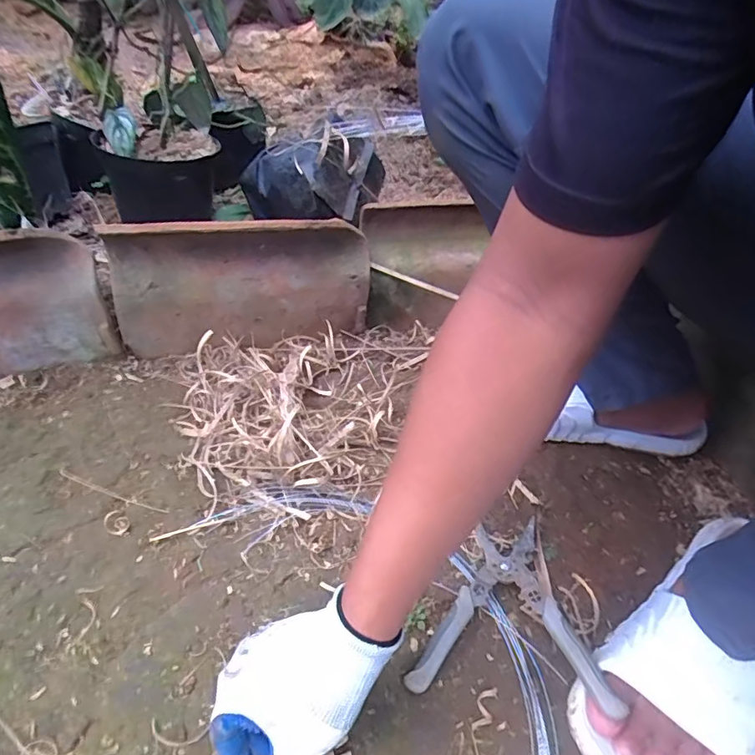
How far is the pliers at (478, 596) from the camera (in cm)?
45.8
